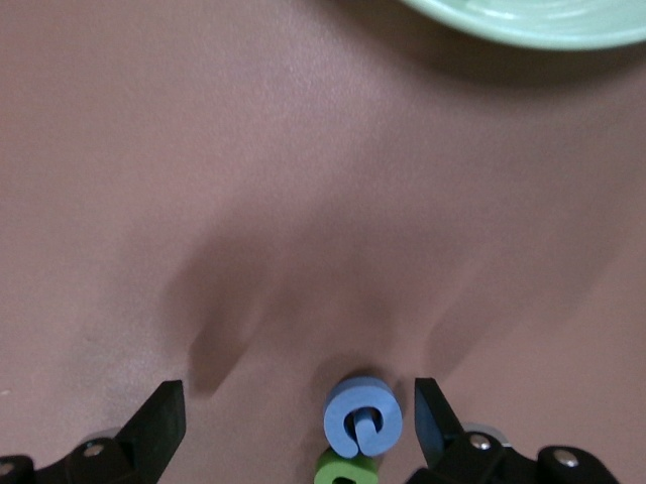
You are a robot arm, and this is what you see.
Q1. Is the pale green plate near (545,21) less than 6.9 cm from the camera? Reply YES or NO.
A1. NO

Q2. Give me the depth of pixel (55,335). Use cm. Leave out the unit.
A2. 15.2

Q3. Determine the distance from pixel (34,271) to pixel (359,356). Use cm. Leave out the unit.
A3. 13.0

